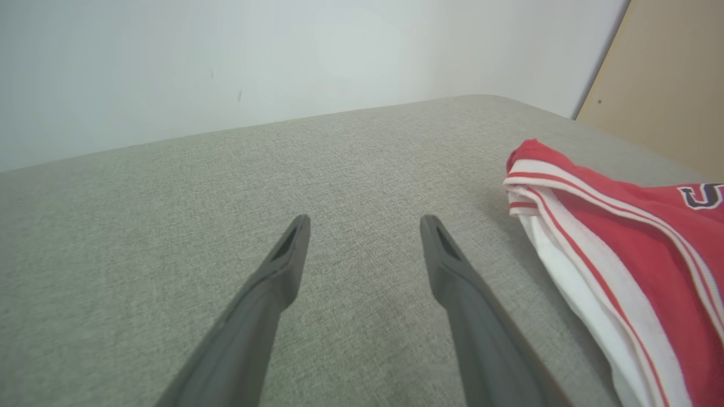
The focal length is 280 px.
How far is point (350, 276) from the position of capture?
0.487 ft

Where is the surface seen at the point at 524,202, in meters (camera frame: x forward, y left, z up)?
(0.179, -0.106, 0.009)

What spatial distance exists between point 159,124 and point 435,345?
0.484 m

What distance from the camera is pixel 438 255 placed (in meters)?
0.088

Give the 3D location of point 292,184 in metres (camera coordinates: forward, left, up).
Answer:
(0.210, 0.054, 0.024)

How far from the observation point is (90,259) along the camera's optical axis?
143 mm

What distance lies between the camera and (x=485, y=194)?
0.711ft

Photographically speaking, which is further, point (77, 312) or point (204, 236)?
point (204, 236)

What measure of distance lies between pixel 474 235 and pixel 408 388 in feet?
0.348

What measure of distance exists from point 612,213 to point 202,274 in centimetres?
23.9

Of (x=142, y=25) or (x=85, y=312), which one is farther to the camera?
(x=142, y=25)

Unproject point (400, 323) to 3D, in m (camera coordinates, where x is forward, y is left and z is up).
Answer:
(0.131, -0.018, -0.051)

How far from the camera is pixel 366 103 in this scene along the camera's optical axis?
57.0 cm

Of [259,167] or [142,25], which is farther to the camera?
[142,25]

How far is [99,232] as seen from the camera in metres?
0.159

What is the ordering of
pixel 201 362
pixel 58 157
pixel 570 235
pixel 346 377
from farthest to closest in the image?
pixel 58 157 → pixel 570 235 → pixel 346 377 → pixel 201 362

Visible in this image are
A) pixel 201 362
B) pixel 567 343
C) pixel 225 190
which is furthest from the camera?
pixel 225 190

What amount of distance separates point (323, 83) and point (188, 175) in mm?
365

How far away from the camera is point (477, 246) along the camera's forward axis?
173 mm

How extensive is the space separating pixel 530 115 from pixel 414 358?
419 millimetres

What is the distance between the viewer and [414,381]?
0.370 ft

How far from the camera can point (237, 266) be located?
14.7 cm

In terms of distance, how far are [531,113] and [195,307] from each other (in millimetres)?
485
